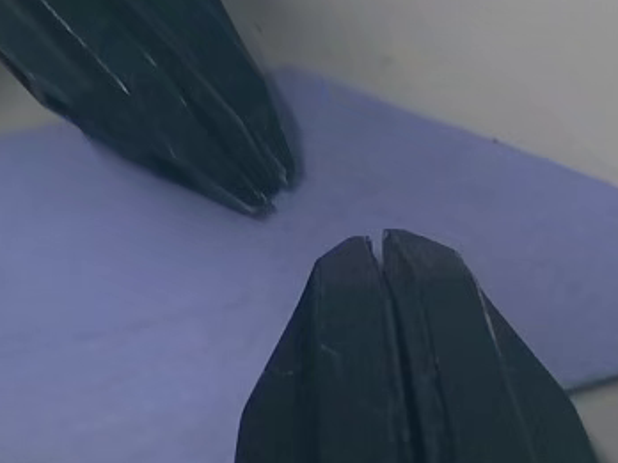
Depth of the spot at (x=558, y=119) from the viewer? Reply in plain English.
The camera is 111 millimetres from the spot at (x=558, y=119).
What's the depth to the spot at (x=222, y=15)? Reply in plain English.
106 millimetres or so.
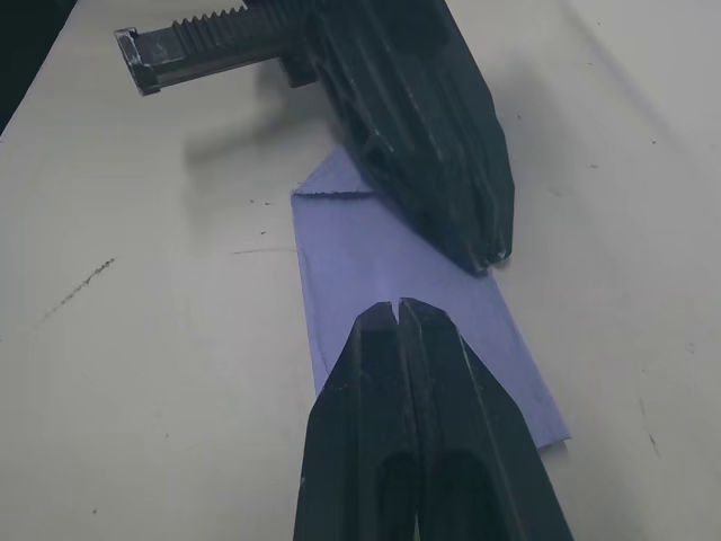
Depth of the spot at (x=661, y=404) from the viewer? Reply in plain English.
The camera is 101 millimetres from the spot at (x=661, y=404).
What's the depth to the spot at (x=365, y=65)? Reply in plain English.
103 millimetres or so.
